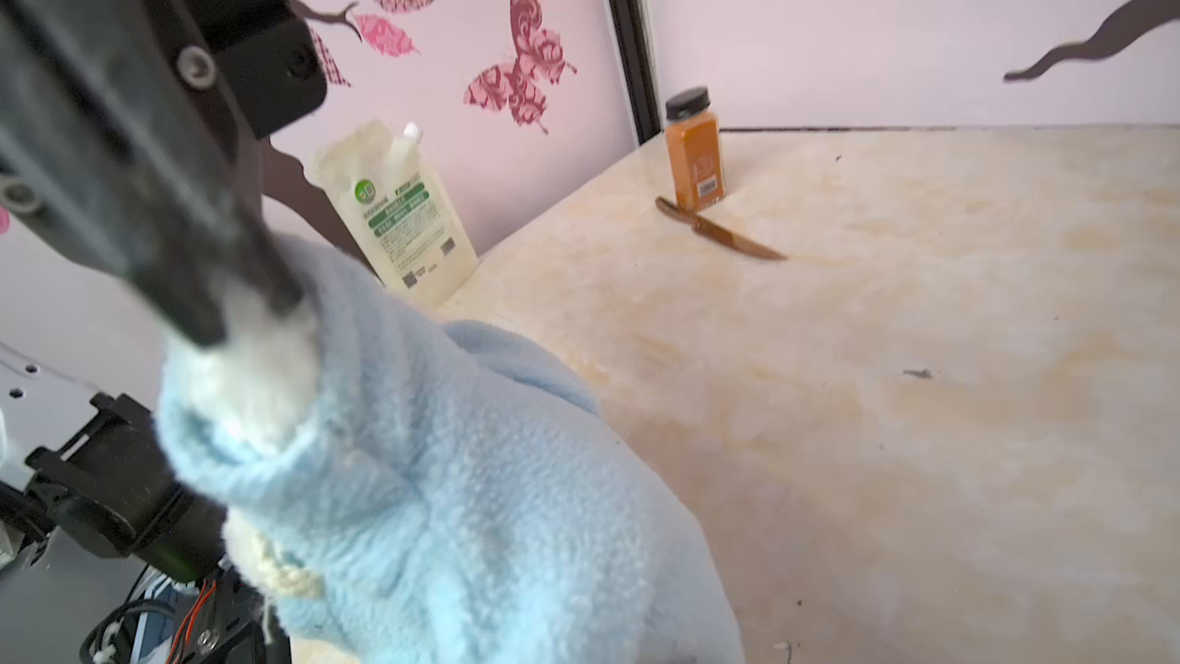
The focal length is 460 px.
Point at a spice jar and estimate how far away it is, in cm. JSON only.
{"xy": [691, 122], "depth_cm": 46.9}
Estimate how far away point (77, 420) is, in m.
0.31
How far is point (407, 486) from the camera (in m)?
0.07
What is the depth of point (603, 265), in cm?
51.7
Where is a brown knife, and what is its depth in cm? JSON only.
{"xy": [705, 228], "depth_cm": 48.4}
